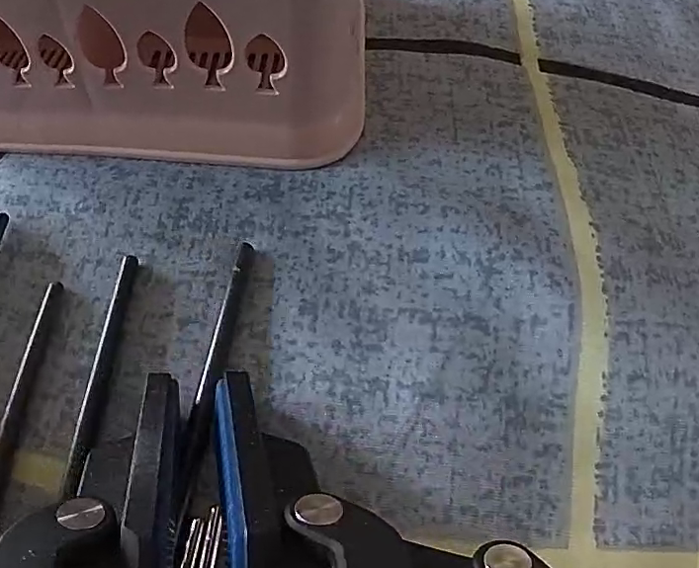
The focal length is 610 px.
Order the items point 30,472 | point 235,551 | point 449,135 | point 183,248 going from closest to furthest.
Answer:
point 235,551
point 30,472
point 183,248
point 449,135

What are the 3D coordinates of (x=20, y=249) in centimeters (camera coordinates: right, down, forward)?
(-8.4, -0.8, 14.0)

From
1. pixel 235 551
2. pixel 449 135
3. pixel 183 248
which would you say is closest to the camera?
pixel 235 551

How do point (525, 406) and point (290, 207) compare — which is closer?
point (525, 406)

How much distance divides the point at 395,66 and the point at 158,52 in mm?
80

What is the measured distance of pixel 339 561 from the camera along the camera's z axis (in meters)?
0.07

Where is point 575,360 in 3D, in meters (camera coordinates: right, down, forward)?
(0.055, 0.018, 0.138)

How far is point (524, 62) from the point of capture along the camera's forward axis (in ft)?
0.63

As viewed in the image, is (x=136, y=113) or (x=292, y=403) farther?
(x=136, y=113)

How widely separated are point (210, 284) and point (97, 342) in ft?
0.10

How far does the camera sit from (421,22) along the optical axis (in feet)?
0.66

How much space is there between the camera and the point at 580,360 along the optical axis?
138 mm

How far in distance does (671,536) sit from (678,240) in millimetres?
81

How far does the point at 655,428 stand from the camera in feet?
0.43

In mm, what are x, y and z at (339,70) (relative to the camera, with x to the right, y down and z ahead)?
(-1, -54, 148)

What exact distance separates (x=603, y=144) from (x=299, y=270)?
105mm

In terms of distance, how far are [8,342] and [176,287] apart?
1.69 inches

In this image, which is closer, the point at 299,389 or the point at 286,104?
the point at 299,389

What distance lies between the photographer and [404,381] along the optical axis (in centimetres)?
13.2

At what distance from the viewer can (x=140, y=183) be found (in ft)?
0.50

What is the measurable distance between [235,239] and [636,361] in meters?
0.10

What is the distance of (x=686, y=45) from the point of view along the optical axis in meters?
0.21

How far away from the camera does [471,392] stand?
0.13 m
